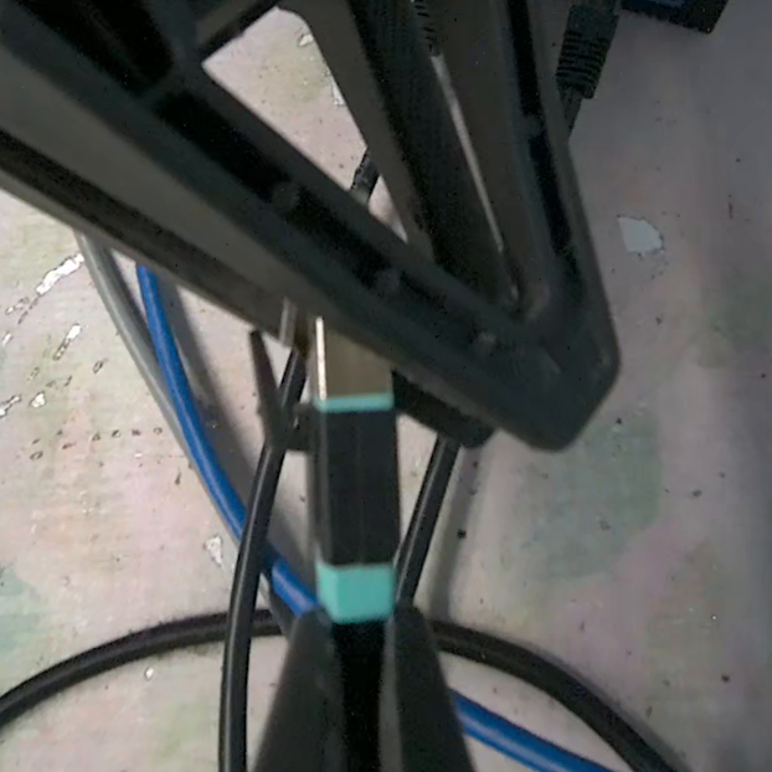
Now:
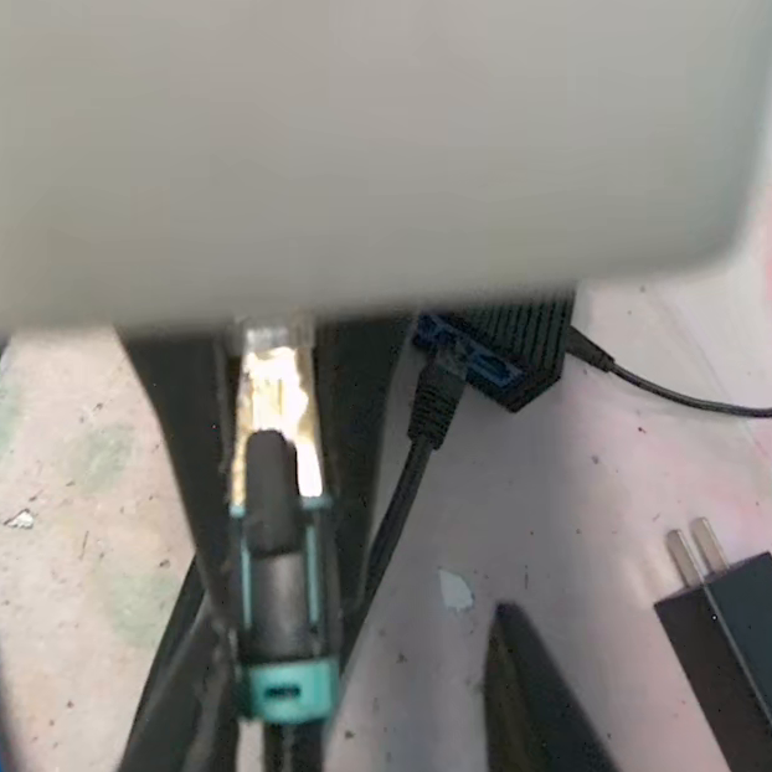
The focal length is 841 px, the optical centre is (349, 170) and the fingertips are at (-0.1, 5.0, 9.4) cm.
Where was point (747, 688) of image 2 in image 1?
out of view
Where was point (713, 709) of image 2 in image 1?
out of view
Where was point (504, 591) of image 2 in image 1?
[702, 226]
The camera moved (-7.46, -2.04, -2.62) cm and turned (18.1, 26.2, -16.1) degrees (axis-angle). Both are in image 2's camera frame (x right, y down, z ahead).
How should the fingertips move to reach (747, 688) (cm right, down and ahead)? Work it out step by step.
In image 1: out of view, so can't triangulate
Estimated depth ≈ 24.3 cm
Right of the camera ≈ 11.5 cm
Down from the camera ≈ 14.0 cm
From the fingertips = (right, down, depth) − fingertips = (11.5, 14.0, 24.3) − (-0.1, 5.0, 9.4) = (11.6, 9.0, 14.9) cm
Between the fingers? no
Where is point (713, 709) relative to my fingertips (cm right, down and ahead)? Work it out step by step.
In image 1: out of view, so can't triangulate
Estimated depth ≈ 25.5 cm
Right of the camera ≈ 11.0 cm
Down from the camera ≈ 15.3 cm
From the fingertips = (right, down, depth) − fingertips = (11.0, 15.3, 25.5) − (-0.1, 5.0, 9.4) = (11.1, 10.3, 16.1) cm
Between the fingers? no
